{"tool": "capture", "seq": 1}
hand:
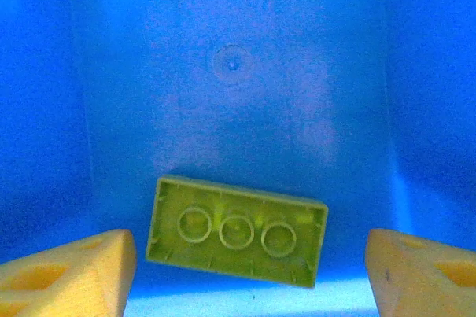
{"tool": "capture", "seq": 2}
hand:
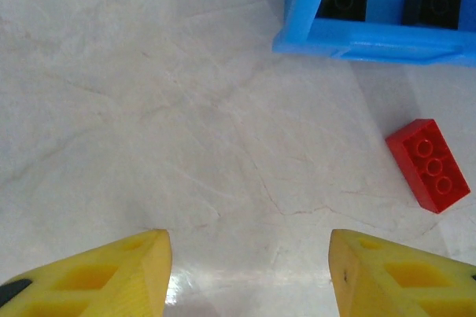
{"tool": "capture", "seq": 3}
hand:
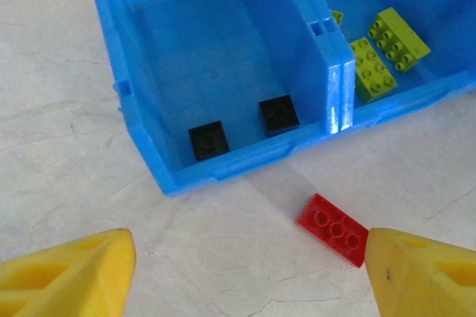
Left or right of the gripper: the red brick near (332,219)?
right
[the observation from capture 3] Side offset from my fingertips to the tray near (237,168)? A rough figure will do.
left 0.01 metres
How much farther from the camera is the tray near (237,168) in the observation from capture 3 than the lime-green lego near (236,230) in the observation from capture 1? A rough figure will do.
0.15 metres
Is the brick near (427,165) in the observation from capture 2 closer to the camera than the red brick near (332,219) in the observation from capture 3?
yes
